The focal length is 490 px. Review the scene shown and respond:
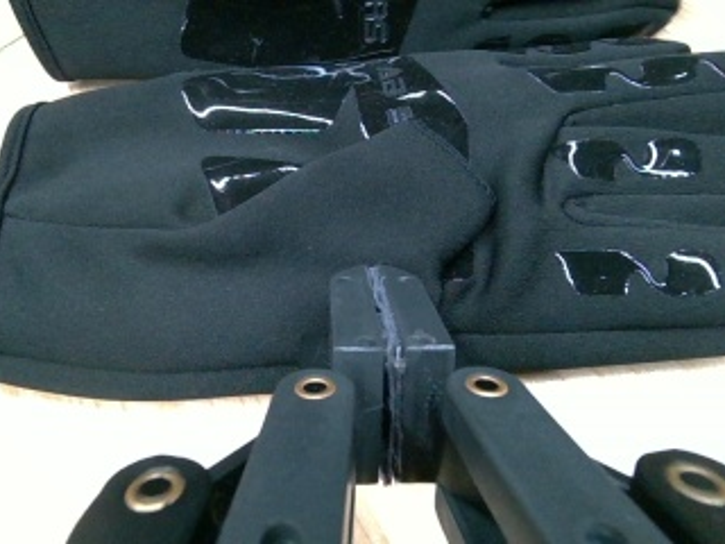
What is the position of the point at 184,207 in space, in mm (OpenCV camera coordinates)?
(-45, -16, 123)

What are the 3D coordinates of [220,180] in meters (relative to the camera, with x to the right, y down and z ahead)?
(-0.037, -0.024, 0.127)

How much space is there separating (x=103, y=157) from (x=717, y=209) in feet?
0.544

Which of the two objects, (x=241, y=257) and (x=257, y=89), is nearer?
(x=241, y=257)

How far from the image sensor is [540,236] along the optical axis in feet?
0.399

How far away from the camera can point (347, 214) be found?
118 mm

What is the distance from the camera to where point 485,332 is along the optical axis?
11.7 centimetres

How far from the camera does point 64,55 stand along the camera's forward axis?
165 mm

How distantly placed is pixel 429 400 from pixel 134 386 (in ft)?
0.220

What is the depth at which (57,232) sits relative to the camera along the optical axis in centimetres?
12.0

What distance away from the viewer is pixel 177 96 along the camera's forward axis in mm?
146

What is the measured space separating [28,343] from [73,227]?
31 mm

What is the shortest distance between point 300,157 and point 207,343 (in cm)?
5.9

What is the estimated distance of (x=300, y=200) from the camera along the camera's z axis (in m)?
0.116

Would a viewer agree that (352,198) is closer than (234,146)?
Yes

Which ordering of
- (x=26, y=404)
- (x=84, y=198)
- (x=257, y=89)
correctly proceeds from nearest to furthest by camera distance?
(x=26, y=404), (x=84, y=198), (x=257, y=89)

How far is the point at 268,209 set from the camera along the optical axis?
115mm

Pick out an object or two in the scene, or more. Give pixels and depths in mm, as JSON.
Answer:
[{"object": "glove", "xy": [225, 273], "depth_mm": 114}]
